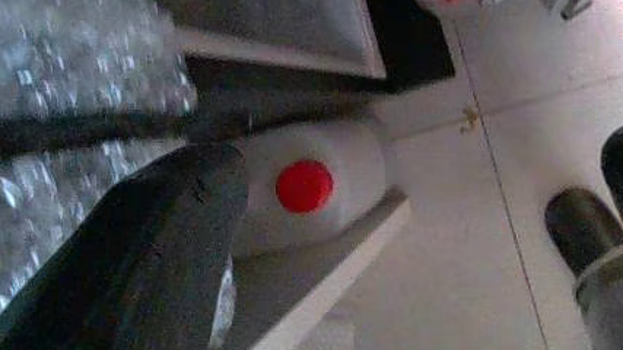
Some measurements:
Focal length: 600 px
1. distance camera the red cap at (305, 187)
About 49.9 cm.
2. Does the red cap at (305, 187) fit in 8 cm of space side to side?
Yes.
